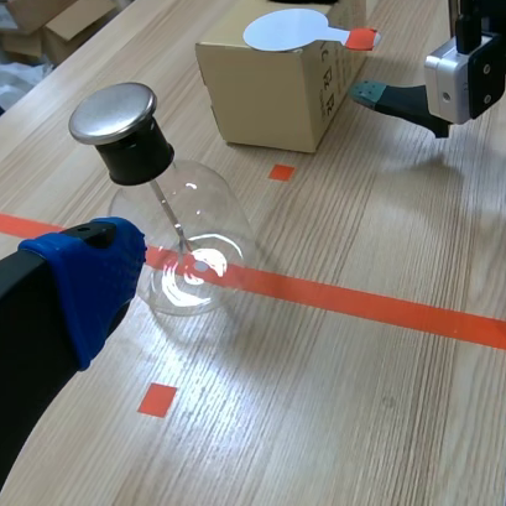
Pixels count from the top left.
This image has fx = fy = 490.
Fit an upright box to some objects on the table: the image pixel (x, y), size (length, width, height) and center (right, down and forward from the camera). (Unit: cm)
- clear glass bottle: [199, 240], [7.3, 5.9, 15.4], [-4.7, -2.2, 31.3] cm

